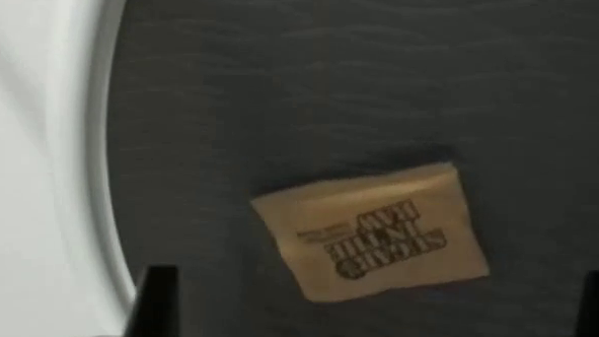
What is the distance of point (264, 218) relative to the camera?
238mm

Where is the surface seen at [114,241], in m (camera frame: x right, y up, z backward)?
(-0.062, -0.024, -0.244)

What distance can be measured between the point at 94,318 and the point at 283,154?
0.431 ft

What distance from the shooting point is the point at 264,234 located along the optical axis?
0.243 m

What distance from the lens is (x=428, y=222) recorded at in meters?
0.229

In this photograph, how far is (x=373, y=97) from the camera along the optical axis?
0.678 ft

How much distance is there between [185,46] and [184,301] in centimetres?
10.7

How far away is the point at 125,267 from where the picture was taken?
0.828 ft

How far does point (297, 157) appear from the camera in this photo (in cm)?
22.2

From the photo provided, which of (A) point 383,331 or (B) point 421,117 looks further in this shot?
(A) point 383,331

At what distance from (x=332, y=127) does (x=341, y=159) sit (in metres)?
0.012

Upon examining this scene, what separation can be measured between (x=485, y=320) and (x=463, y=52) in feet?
0.341

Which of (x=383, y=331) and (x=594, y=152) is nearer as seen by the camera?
(x=594, y=152)

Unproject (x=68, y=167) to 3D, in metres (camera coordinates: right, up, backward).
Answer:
(-0.068, 0.000, -0.214)

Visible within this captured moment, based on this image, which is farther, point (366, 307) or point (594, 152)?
point (366, 307)

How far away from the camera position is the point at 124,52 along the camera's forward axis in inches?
8.03

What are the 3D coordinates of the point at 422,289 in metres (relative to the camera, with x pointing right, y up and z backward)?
(0.041, -0.041, -0.251)

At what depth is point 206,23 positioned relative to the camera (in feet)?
0.646

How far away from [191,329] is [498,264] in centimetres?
11.5

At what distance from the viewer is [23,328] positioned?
313 mm
